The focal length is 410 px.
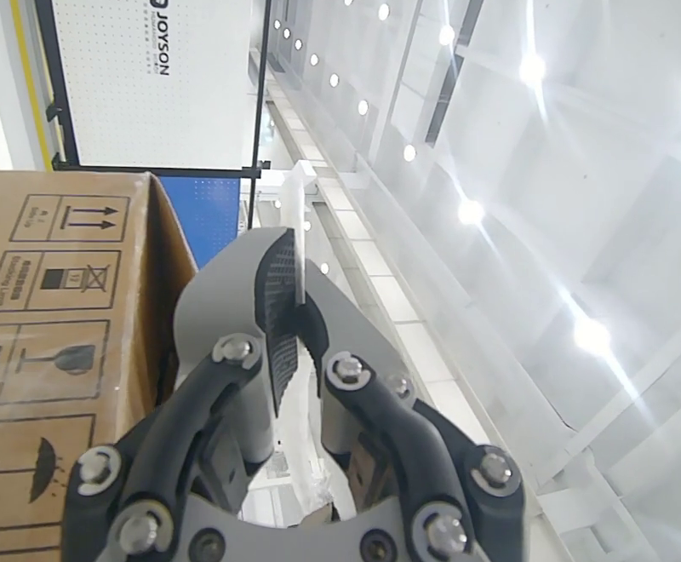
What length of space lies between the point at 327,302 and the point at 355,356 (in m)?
0.022

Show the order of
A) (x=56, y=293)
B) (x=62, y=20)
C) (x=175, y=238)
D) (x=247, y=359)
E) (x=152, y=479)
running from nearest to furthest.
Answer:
(x=152, y=479) → (x=247, y=359) → (x=56, y=293) → (x=175, y=238) → (x=62, y=20)

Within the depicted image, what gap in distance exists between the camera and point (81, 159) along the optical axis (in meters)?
2.108

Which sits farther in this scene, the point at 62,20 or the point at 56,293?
the point at 62,20

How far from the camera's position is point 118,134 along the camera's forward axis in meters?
2.084

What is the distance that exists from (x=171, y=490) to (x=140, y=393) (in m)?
0.110

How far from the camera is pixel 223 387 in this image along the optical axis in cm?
8.3

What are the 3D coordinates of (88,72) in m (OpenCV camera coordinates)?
(-1.272, -1.057, 1.851)

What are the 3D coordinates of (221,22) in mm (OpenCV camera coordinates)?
(-584, -1289, 1893)

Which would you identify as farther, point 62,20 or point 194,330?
point 62,20

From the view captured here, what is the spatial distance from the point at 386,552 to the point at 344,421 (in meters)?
0.027

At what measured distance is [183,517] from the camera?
6.2 cm

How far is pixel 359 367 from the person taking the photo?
90 mm

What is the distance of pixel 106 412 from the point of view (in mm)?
130

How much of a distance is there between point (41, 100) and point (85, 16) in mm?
473

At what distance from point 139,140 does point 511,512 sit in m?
2.513

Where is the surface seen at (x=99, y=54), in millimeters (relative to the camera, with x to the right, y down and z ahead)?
(-1192, -1129, 1815)

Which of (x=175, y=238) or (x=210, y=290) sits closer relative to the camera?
(x=210, y=290)

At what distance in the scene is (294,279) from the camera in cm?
11.8

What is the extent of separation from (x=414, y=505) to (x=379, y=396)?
0.022 m

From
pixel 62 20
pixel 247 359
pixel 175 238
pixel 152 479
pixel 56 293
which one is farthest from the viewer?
pixel 62 20

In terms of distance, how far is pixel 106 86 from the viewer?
75.34 inches

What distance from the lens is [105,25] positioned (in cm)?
174.5
